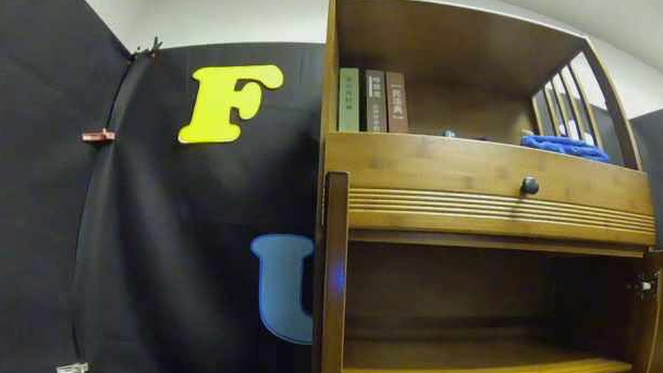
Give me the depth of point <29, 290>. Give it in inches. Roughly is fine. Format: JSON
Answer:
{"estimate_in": 21}
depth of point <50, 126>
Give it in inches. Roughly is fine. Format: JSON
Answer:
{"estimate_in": 25}
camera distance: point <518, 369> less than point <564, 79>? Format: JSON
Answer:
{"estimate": true}
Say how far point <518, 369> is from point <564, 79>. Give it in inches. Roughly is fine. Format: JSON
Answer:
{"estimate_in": 32}
